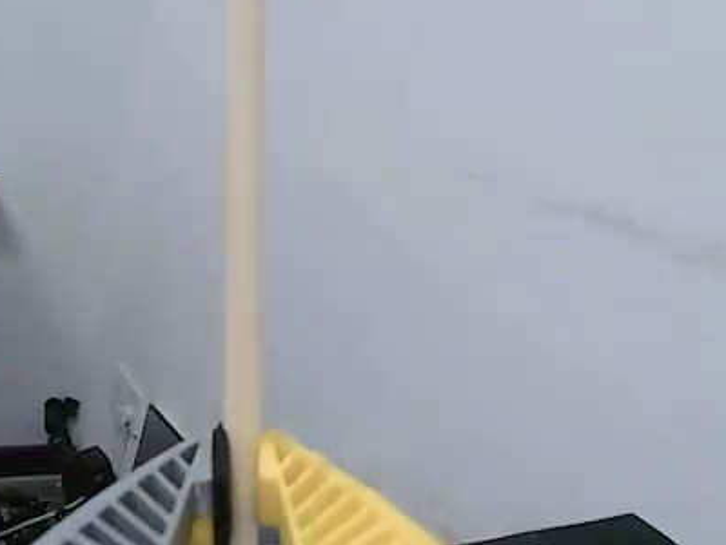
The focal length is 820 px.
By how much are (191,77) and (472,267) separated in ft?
2.136

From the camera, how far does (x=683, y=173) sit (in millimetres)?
720

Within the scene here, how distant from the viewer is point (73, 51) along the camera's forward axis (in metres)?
1.496

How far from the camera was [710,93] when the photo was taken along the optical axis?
707mm

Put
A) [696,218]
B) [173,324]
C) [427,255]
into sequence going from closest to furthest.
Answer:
[696,218] < [427,255] < [173,324]

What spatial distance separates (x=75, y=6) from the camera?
4.853 feet

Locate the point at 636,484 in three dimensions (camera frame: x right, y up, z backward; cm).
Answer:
(23.4, -18.3, -73.7)

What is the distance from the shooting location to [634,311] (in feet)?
2.445

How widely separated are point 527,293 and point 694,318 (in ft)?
0.541

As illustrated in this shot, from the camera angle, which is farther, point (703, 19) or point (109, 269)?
point (109, 269)

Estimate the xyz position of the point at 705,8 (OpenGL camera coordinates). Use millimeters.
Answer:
(275, 214, -714)

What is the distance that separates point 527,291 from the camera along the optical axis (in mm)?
831

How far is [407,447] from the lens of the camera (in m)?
0.949

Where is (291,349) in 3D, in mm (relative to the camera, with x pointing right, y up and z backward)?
(-98, -106, -1122)

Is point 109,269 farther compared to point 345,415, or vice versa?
point 109,269

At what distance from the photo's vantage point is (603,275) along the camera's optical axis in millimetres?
770

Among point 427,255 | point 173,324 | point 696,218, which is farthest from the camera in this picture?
point 173,324

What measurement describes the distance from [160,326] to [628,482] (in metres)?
0.882

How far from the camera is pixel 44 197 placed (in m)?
1.562

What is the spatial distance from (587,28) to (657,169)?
156mm

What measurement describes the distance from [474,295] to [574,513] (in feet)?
0.774

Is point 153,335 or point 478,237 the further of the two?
point 153,335

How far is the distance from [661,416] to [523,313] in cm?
16.5
